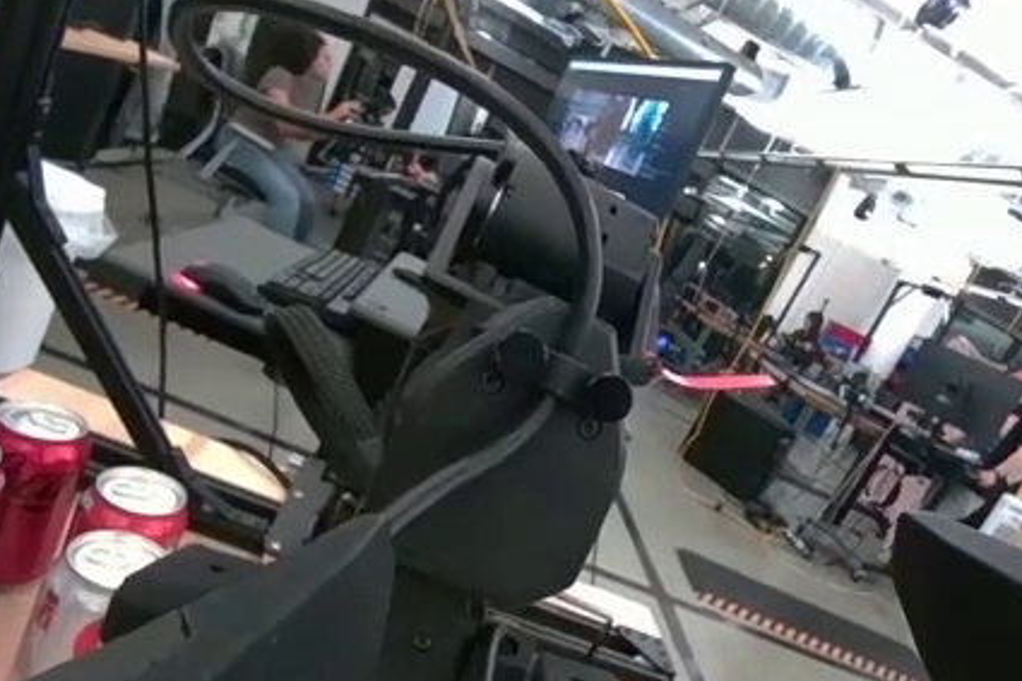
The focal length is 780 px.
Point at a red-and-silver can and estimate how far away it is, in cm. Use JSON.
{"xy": [37, 429], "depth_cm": 51.5}
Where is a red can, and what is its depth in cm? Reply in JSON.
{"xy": [133, 499], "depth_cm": 49.5}
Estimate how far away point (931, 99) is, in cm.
454.9
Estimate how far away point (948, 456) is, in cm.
437.5
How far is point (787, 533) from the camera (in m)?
4.652
